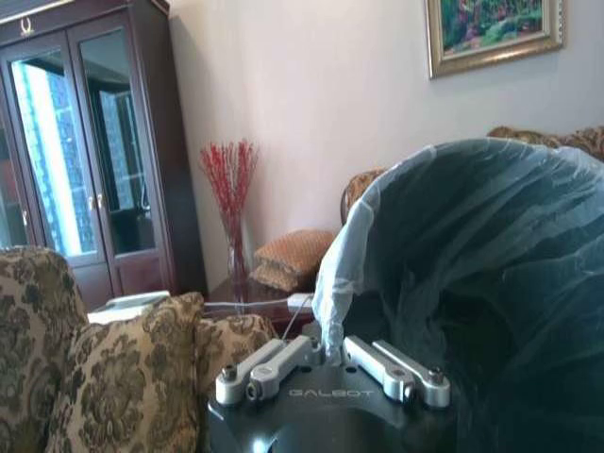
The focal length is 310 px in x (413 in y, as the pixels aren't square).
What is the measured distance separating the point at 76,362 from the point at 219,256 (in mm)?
1529

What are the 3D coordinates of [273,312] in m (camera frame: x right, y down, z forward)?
(-0.170, 0.314, 1.536)

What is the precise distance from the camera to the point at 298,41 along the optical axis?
6.972ft

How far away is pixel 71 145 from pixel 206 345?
71.78 inches

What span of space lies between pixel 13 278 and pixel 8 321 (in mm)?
102

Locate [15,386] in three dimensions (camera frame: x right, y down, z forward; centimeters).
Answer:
(-75.5, 30.5, 78.7)

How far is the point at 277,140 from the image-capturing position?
221.2cm

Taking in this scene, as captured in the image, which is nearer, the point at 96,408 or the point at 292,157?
the point at 96,408

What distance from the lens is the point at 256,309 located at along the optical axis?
161.9 cm

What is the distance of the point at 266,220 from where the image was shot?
2280 millimetres

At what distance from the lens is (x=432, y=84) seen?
6.699 feet

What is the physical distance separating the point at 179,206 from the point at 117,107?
23.56 inches

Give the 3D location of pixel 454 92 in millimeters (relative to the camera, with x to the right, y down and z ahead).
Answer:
(981, -682, 2029)

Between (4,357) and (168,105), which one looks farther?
(168,105)

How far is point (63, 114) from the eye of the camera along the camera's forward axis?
2000 millimetres

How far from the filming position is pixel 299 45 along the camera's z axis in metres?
2.128

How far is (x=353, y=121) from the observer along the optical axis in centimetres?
212.9

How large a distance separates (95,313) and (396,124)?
6.707 ft

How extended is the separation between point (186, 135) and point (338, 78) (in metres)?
1.168

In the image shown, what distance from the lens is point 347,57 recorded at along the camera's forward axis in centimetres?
209.3

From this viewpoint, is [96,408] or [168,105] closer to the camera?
[96,408]
